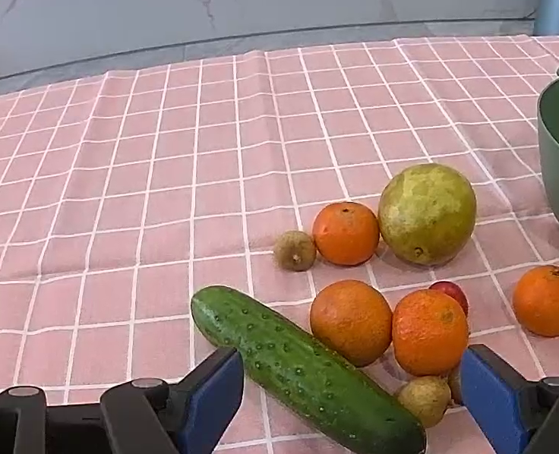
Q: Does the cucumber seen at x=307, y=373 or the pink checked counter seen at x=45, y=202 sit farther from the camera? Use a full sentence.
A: Out of the cucumber seen at x=307, y=373 and the pink checked counter seen at x=45, y=202, the one further from the camera is the pink checked counter.
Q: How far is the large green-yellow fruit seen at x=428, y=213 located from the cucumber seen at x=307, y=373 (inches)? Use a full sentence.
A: The actual distance between the large green-yellow fruit seen at x=428, y=213 and the cucumber seen at x=307, y=373 is close to 5 inches.
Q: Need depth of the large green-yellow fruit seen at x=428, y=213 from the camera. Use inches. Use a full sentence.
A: In camera coordinates, the large green-yellow fruit seen at x=428, y=213 has a depth of 13 inches.
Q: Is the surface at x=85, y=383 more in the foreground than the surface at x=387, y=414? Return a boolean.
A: false
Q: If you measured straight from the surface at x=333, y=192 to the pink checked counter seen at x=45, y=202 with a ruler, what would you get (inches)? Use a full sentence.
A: Measured in 3D, the distance from the surface at x=333, y=192 to the pink checked counter seen at x=45, y=202 is 10 inches.
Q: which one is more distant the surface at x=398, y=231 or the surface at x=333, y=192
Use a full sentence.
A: Comparing the surface at x=398, y=231 with the surface at x=333, y=192, the object at greater depth is the surface at x=333, y=192.
